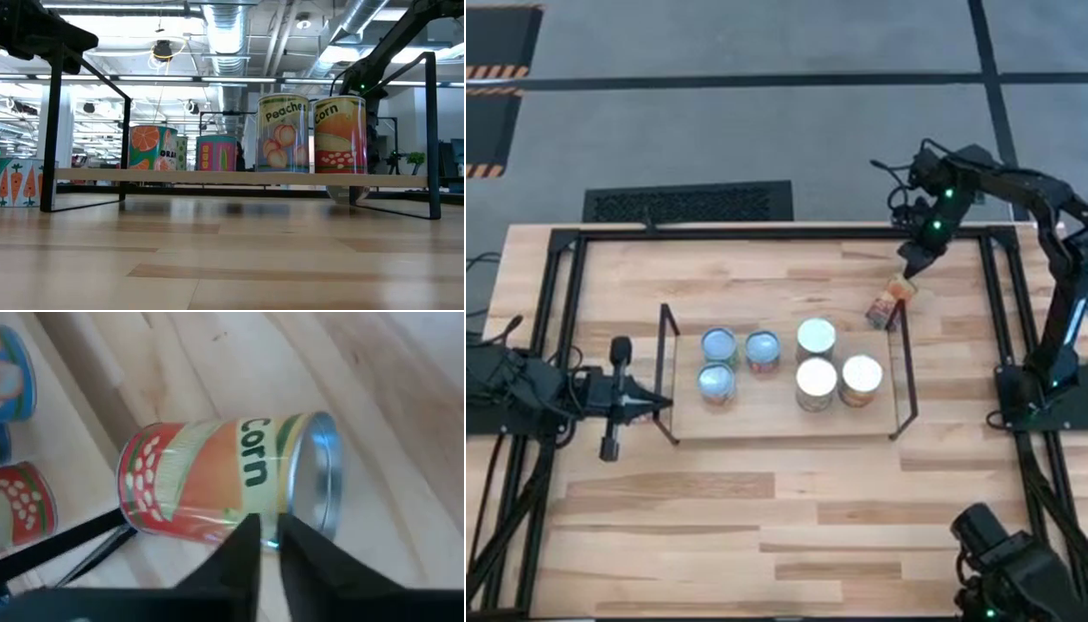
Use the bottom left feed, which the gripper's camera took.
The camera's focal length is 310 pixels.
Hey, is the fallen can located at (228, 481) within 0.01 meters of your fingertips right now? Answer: no
